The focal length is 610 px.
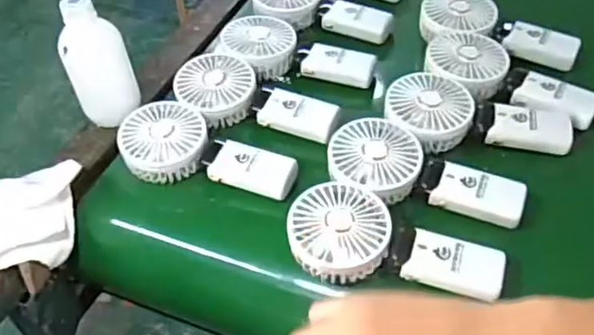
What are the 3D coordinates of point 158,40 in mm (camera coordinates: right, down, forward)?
(-471, -430, 2080)

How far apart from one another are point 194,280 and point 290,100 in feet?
0.700

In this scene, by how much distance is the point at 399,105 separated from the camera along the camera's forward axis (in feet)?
2.029

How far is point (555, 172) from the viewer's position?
607mm

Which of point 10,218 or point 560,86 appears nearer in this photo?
point 10,218

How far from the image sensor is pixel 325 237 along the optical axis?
0.527 m

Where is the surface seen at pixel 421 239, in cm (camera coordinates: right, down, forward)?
(10.7, 6.1, 52.6)

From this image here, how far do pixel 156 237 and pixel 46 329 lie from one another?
0.146 metres

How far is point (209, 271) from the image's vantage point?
62.5 centimetres

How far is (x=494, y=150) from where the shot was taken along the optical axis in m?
0.624

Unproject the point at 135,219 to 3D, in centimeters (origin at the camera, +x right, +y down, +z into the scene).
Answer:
(-16.9, 5.4, 64.1)

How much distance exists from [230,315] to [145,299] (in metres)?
0.094

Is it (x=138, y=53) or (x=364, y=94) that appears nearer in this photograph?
(x=364, y=94)

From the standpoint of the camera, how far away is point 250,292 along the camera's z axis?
0.618 m

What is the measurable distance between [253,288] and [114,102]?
252 mm

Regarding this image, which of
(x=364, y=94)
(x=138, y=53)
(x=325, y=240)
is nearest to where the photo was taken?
(x=325, y=240)

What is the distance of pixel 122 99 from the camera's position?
2.203 feet

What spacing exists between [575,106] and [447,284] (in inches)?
10.18

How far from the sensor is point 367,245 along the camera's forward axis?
0.520m

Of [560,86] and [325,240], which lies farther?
[560,86]

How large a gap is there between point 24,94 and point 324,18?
1.468m

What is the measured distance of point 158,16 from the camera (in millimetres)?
2124

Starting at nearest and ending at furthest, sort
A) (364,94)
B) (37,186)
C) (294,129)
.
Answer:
(37,186) < (294,129) < (364,94)
